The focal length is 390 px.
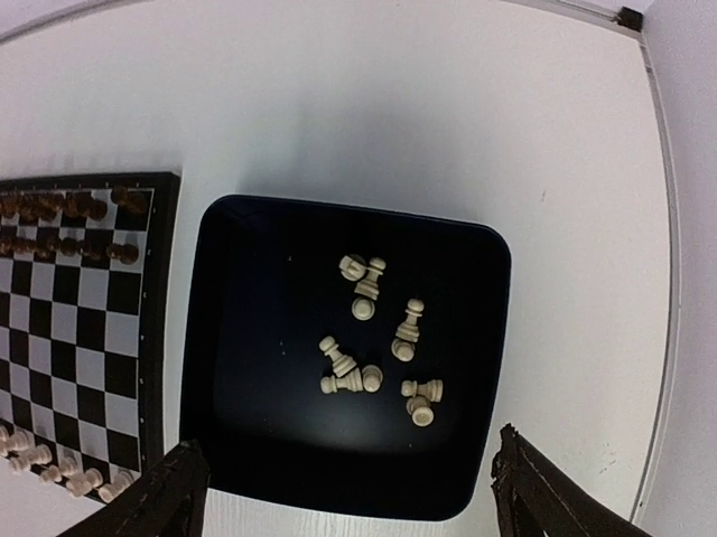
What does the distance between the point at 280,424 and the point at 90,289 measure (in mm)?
183

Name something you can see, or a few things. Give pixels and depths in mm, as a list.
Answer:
- tray (223,241): 252 mm

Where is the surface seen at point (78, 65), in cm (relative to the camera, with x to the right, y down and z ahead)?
(-28.3, -21.2, 29.4)

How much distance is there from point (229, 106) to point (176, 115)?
0.048 metres

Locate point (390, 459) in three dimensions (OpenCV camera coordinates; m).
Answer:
(0.029, 0.137, 0.252)

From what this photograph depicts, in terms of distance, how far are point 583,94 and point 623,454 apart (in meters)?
0.317

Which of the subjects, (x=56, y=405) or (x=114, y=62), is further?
(x=114, y=62)

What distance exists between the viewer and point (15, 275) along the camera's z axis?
26.1cm

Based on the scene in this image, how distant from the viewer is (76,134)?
0.286m

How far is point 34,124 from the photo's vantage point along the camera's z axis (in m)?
0.291

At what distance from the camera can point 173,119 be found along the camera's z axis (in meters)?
0.283

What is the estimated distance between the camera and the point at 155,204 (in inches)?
10.29

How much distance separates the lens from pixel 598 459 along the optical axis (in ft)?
0.815

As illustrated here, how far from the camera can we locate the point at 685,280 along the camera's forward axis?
258 mm

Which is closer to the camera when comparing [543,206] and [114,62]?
[543,206]

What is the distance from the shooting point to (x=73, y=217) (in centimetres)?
26.2

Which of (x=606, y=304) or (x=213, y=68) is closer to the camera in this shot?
(x=606, y=304)

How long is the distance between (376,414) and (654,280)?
0.851ft
